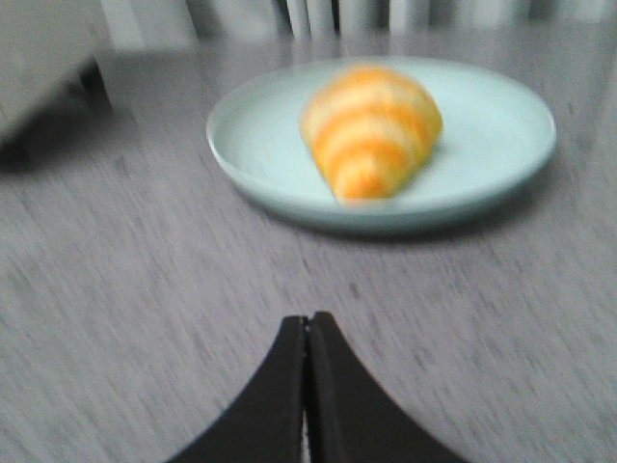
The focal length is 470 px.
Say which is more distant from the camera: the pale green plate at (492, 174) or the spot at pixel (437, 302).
The pale green plate at (492, 174) sits farther back.
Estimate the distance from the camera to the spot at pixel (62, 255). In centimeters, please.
Approximately 25.1 cm.
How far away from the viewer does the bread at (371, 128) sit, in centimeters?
25.2 cm.
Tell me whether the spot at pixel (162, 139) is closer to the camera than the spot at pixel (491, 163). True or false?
False
